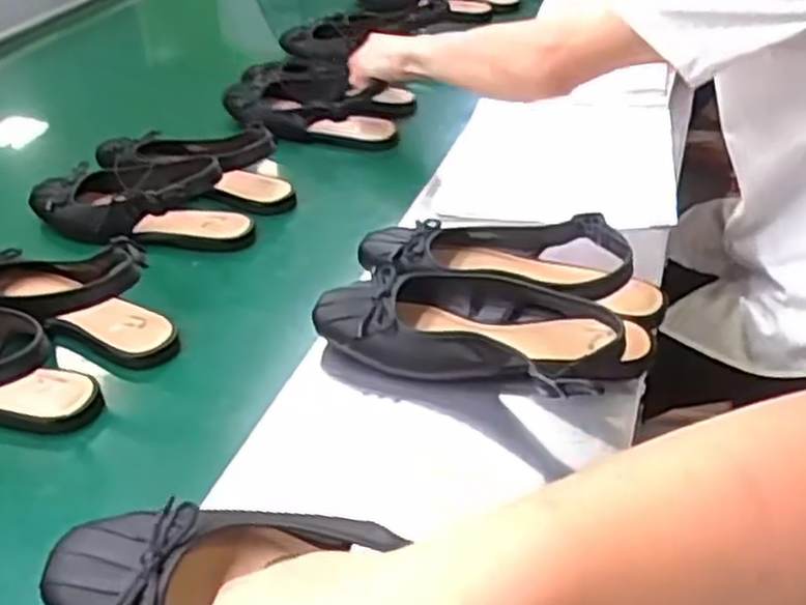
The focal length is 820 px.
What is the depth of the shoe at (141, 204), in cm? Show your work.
Edge pixels: (38, 216), (249, 216)
True span across the line of sight ≈ 21.1 cm
Apparent span = 249 − 38 = 211 px
Depth = focal length × true span ÷ apparent span = 820 × 21.1 ÷ 211 = 82.0 cm
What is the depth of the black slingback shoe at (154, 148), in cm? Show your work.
Edge pixels: (94, 154), (272, 154)
True span across the line of sight ≈ 19.5 cm
Apparent span = 272 − 94 = 178 px
Depth = focal length × true span ÷ apparent span = 820 × 19.5 ÷ 178 = 89.8 cm
